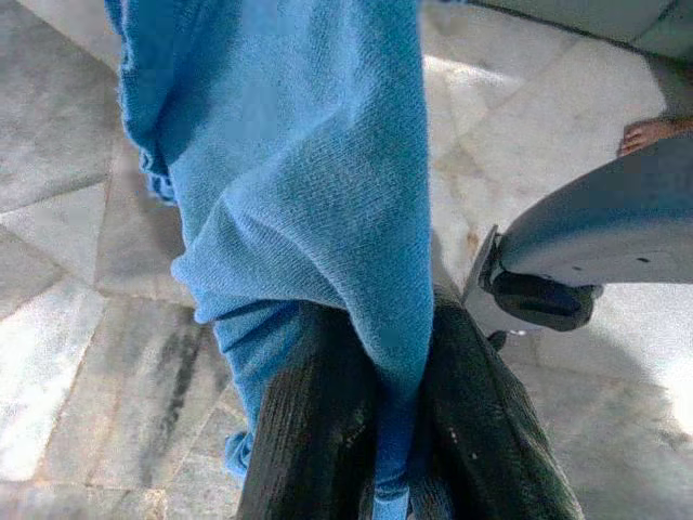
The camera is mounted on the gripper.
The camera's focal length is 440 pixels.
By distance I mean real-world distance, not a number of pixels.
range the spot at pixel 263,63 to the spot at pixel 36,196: 0.75 m
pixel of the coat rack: not in frame
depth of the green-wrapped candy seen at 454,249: not in this picture
